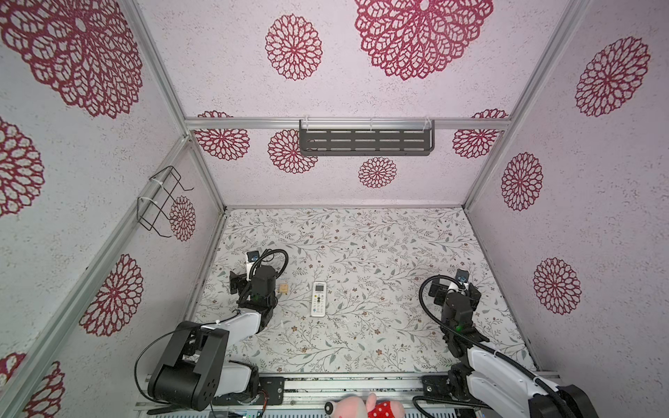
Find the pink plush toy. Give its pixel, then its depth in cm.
(348, 406), 67.4 cm
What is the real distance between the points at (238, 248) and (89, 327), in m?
0.54
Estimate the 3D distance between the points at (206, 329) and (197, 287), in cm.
59.4
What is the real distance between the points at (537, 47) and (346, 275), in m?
0.94
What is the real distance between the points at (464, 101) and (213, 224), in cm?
115.6
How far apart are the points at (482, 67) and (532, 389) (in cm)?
89.1
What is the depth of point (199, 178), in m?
1.11
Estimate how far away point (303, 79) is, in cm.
84.7
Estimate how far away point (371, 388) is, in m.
0.77
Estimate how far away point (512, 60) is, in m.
0.81
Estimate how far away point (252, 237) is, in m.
1.12
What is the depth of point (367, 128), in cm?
95.0
